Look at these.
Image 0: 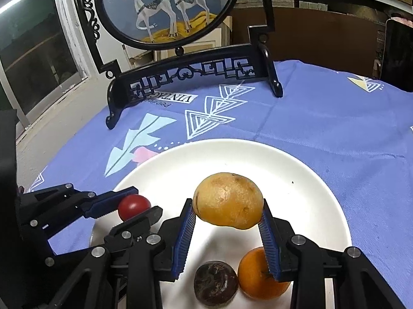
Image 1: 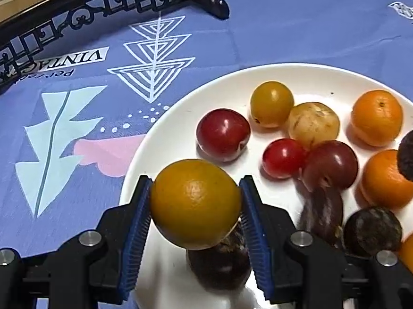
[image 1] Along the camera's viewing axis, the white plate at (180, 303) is 13.8cm out.
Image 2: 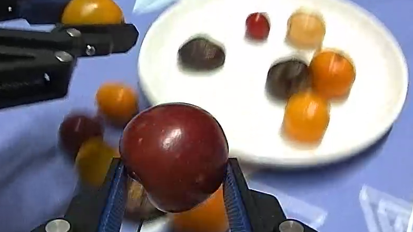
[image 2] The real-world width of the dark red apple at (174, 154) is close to 3.4cm.
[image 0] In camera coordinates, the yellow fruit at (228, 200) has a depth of 9.5cm.
